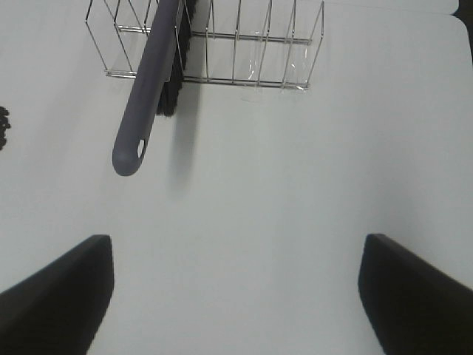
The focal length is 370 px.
1. How far is the brush handle at (155, 66) from the fingertips, broken down into sideways, up-down and forward-back?
A: 8.3cm right, 2.7cm down and 32.3cm forward
B: 8.3cm left, 2.7cm up and 32.3cm forward
C: 8.3cm left, 2.7cm down and 32.3cm forward
D: 8.3cm right, 2.7cm up and 32.3cm forward
B: 8.3cm left, 2.7cm up and 32.3cm forward
